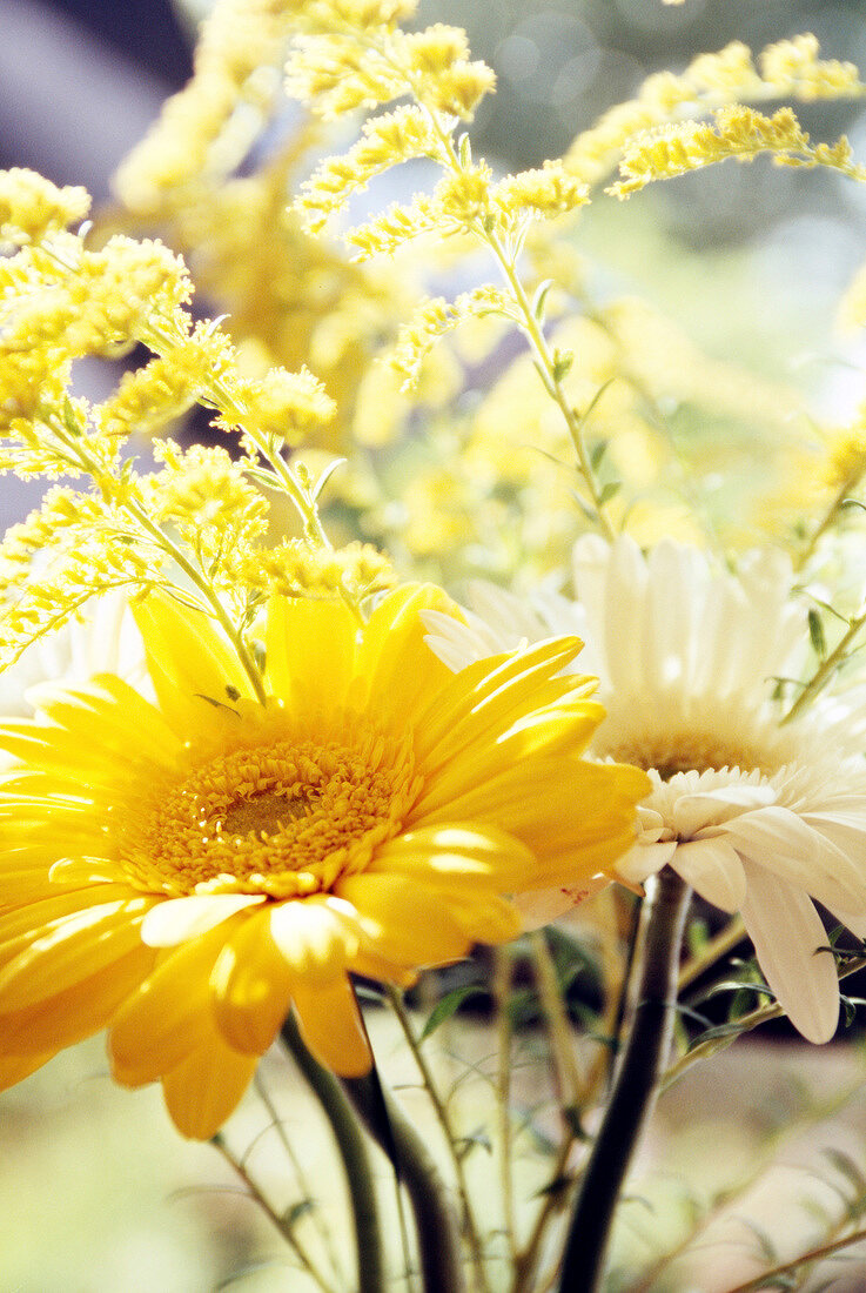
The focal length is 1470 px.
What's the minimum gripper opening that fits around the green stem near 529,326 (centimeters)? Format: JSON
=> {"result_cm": 0.3}
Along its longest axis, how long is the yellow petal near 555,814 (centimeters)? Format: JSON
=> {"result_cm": 3.0}
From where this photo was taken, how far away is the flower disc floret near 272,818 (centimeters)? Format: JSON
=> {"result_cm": 24.4}
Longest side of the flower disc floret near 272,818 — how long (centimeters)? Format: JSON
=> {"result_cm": 5.1}
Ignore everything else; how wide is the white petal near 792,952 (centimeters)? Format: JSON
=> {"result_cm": 1.1}
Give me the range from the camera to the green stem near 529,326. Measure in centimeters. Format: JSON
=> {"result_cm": 23.5}
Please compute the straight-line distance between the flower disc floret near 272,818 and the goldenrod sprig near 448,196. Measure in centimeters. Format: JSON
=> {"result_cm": 10.3}
